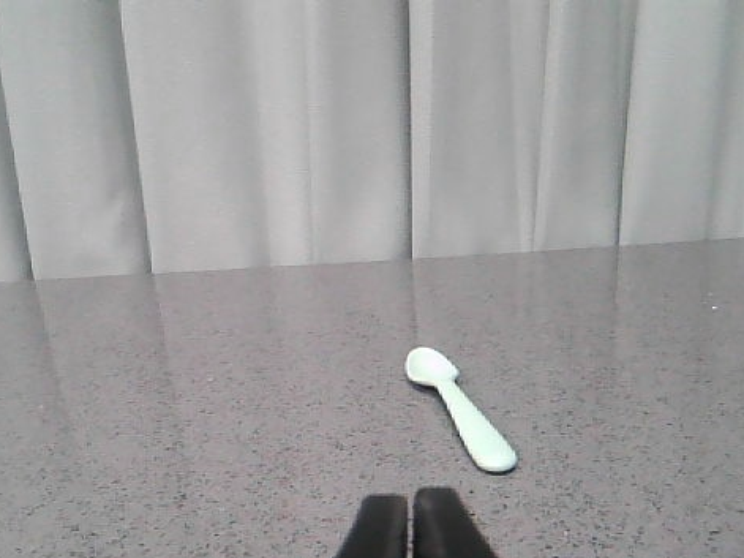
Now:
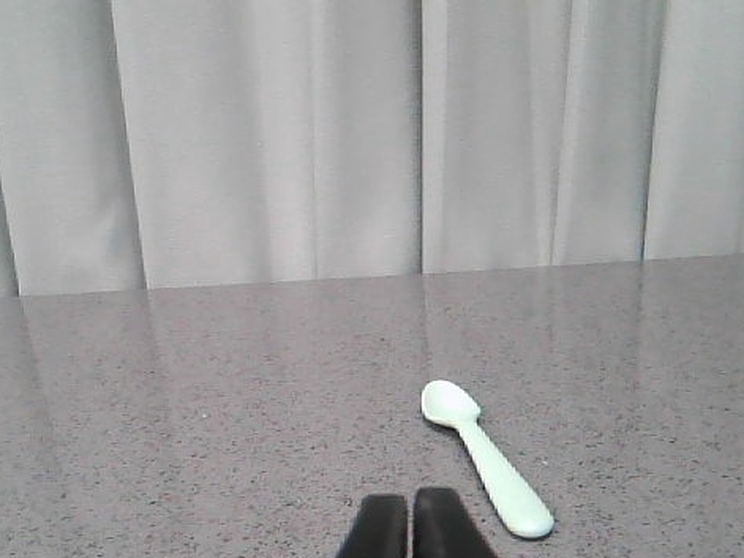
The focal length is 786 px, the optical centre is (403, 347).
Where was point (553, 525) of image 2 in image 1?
[517, 462]
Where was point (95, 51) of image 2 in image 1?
[105, 50]
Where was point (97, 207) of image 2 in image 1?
[106, 197]
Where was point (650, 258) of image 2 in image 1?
[623, 244]
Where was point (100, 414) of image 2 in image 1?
[116, 379]
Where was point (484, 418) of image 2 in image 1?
[462, 379]
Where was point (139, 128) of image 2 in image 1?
[146, 123]
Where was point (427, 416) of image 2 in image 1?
[410, 378]
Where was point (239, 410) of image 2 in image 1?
[241, 375]
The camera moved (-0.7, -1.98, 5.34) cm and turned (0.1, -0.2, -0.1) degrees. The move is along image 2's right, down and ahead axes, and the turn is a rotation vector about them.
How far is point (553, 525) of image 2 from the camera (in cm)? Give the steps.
Same point in image 1: (517, 462)
Lens distortion: small
With the camera's turn undone = (517, 462) rotated by (-0.1, 0.2, 0.1) degrees = (520, 464)
Shift in y = 464 − 525 = -61 px
Pixels from centre = 464 − 347 = 117 px
Depth = (focal length × move down − pixels from centre × move ahead) / shift = (786 × (-1.98) − 117 × 5.34) / (-61) = (-1556.28 − 624.78) / (-61) = -2181.06 / (-61) = 35.8 cm
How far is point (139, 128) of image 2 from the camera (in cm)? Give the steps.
Same point in image 1: (146, 123)
Lens distortion: small
With the camera's turn undone = (146, 123) rotated by (-0.1, 0.2, 0.1) degrees = (150, 124)
Shift in x = 150 − 139 = 11 px
Pixels from centre = 150 − 403 = -253 px
Depth = (focal length × move right − pixels from centre × move ahead) / shift = (786 × (-0.7) − (-253) × 5.34) / 11 = (-550.2 − (-1351.02)) / 11 = 800.82 / 11 = 72.8 cm
